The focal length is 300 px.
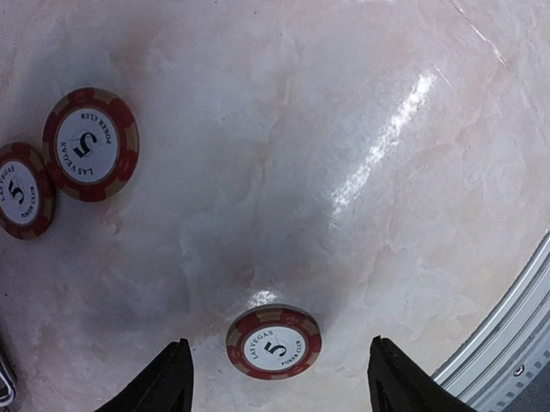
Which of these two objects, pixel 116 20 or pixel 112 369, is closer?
pixel 116 20

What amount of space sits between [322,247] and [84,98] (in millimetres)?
99

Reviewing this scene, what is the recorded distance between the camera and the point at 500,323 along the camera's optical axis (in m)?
0.13

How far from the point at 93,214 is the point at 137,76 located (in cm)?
5.1

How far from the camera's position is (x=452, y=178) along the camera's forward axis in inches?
4.16

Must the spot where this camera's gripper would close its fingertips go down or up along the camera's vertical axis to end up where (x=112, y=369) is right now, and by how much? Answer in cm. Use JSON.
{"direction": "down", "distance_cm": 2.9}

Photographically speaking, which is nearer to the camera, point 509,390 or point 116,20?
point 116,20

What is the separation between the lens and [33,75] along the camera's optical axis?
81mm

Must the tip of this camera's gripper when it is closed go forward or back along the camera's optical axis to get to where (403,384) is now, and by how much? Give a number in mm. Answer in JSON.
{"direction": "back", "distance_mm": 30}

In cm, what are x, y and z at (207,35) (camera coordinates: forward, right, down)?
(8.5, -2.2, -5.5)

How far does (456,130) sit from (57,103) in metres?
0.15

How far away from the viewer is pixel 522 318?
13.5 centimetres

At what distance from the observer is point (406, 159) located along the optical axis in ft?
0.34

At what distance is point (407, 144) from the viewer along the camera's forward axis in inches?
3.96

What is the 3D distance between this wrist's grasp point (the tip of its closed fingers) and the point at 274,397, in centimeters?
5.7

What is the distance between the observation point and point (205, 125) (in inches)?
3.68

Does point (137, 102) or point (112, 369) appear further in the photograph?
point (112, 369)

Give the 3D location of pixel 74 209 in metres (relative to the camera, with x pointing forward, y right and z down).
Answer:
(0.097, -0.075, 0.001)

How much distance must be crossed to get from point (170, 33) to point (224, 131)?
0.04 metres

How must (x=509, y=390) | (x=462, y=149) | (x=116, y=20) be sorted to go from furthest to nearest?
(x=509, y=390) > (x=462, y=149) > (x=116, y=20)

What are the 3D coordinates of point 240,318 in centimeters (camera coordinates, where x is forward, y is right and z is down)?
(11.4, -1.4, 4.4)

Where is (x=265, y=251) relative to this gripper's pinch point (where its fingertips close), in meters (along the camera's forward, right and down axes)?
(0.013, -0.005, -0.035)

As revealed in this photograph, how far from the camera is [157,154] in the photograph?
0.310ft

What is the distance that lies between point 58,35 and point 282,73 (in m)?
0.09

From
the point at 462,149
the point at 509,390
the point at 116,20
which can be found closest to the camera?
the point at 116,20

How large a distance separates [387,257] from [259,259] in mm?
50

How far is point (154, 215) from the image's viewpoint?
10.0cm
